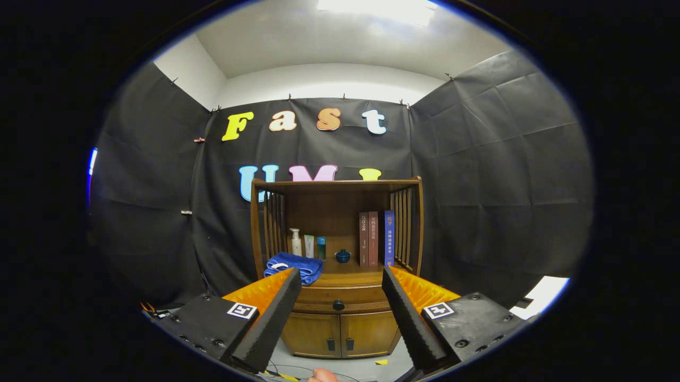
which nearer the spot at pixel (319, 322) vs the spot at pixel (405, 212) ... the spot at pixel (319, 322)
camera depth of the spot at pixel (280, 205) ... 76.1 cm
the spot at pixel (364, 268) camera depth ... 65.9 cm
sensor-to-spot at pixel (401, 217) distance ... 69.2 cm
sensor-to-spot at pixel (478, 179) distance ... 75.4 cm
